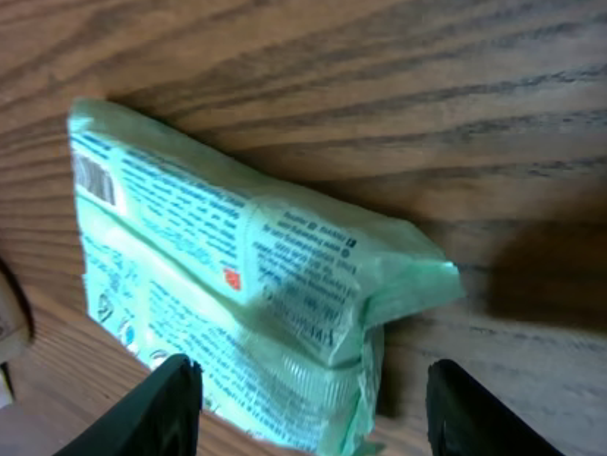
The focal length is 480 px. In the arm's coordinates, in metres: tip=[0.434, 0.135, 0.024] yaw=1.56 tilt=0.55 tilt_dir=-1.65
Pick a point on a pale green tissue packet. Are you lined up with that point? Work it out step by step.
Pale green tissue packet: at (251, 274)
Spot straight below the gripper: (326, 378)
Gap right in the picture ≈ -0.021 m
Gap up in the picture ≈ 0.016 m
Picture right, in the arm's axes = (cos(yaw), sin(yaw)) = (cos(1.56), sin(1.56)) = (0.011, 1.000)
Picture up, in the arm's axes = (-sin(yaw), cos(yaw)) = (-1.000, 0.011)
Move = gap right × picture right + gap up × picture up = -0.021 × (0.011, 1.000) + 0.016 × (-1.000, 0.011) = (-0.016, -0.021) m
New position = tip + move = (0.434, 0.135) + (-0.016, -0.021) = (0.418, 0.114) m
Distance to move = √((-0.016)² + (-0.021)²) = 0.026 m
Lined up (within 0.02 m)? 0.026 ≥ 0.02, so no
